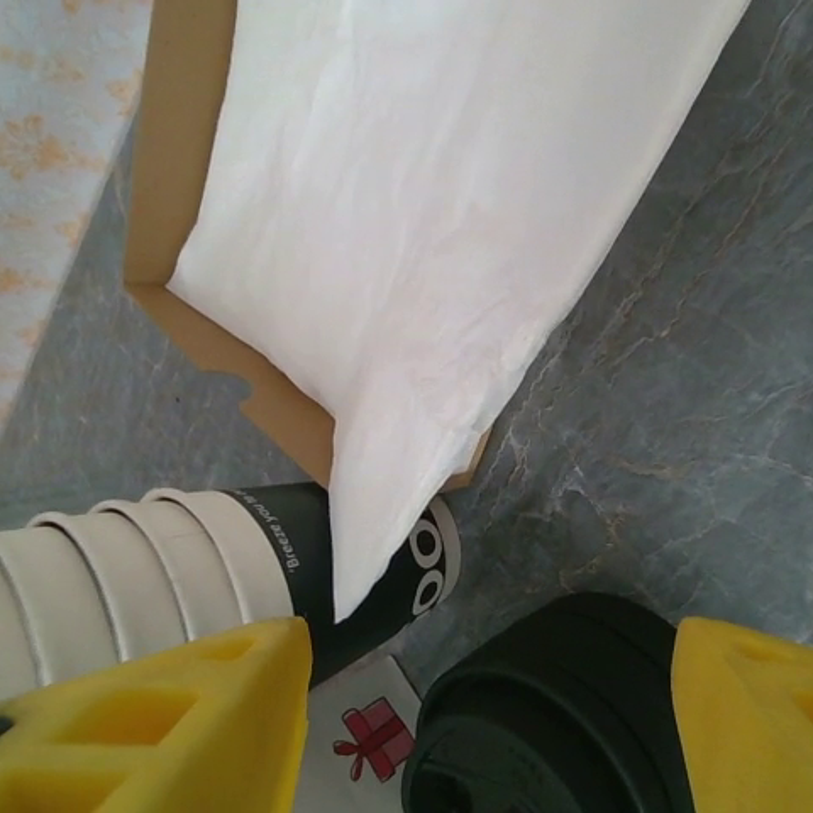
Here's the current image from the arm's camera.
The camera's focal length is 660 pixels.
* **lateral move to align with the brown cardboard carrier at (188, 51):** left by 14.4 centimeters
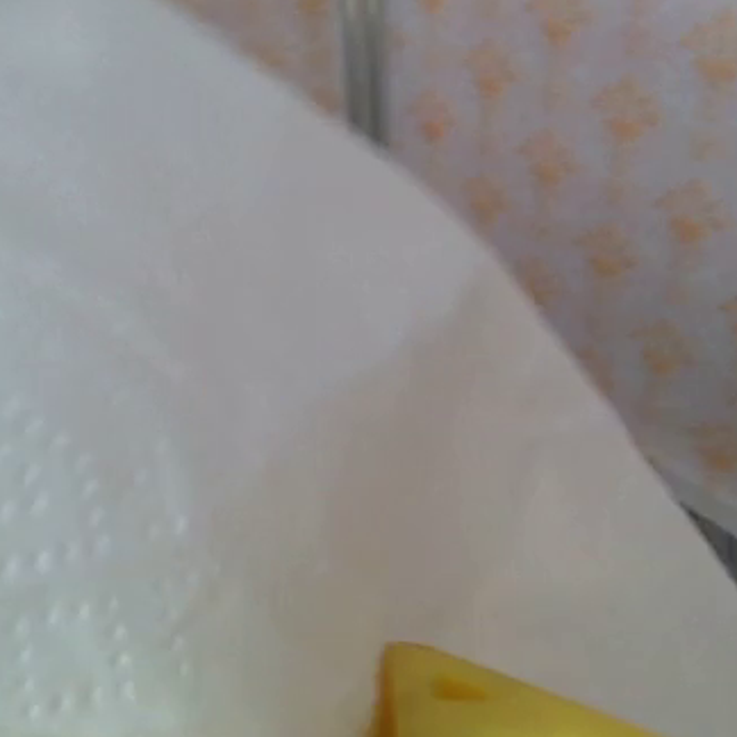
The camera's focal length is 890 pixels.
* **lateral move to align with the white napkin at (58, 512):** left by 2.2 centimeters
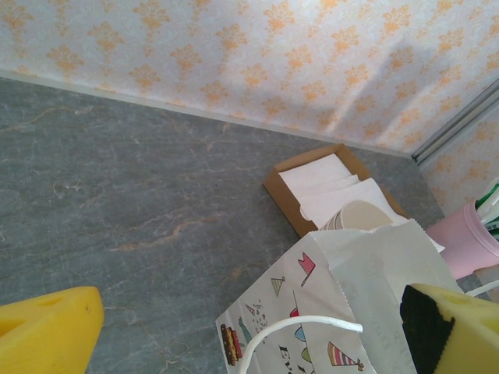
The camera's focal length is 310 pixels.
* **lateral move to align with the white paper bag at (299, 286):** right by 3.8 centimeters
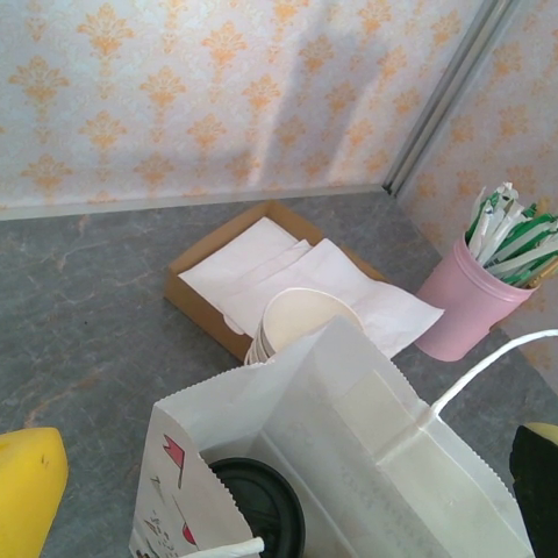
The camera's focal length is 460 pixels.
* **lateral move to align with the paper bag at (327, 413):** right by 2.6 centimeters
